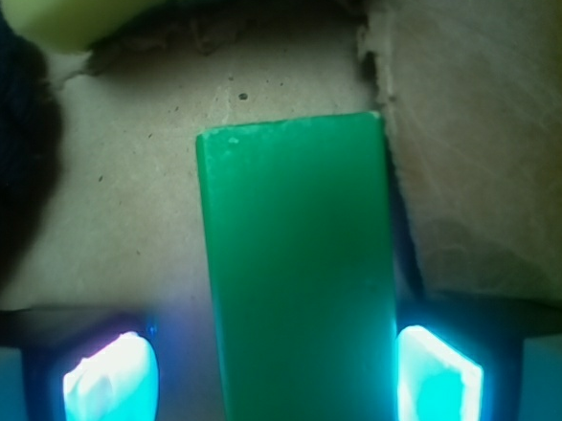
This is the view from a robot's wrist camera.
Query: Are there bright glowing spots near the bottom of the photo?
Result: Yes, on both sides.
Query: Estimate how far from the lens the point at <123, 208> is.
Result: Around 61 millimetres
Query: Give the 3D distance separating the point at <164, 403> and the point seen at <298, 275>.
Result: Around 40 millimetres
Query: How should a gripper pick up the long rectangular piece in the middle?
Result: Grip it gently by its two long sides.
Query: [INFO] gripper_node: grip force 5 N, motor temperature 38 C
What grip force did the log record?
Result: 5 N
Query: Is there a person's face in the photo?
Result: No, there isn't.
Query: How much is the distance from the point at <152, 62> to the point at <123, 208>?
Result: Around 30 millimetres
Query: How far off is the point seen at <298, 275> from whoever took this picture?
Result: Around 55 millimetres
